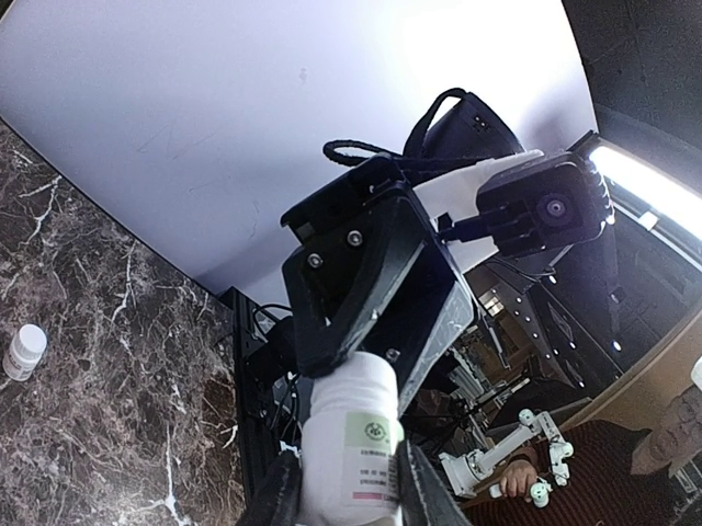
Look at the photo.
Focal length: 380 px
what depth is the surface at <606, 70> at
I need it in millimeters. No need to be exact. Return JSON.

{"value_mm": 2186}

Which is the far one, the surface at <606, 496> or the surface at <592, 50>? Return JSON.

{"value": "surface at <592, 50>"}

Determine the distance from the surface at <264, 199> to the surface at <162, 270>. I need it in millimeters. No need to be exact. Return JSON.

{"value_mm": 227}

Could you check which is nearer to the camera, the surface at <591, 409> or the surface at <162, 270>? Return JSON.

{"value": "surface at <162, 270>"}

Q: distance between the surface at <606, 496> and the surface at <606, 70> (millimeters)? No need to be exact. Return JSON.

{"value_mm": 2966}

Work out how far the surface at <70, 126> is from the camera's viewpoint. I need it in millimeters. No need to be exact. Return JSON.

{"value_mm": 500}

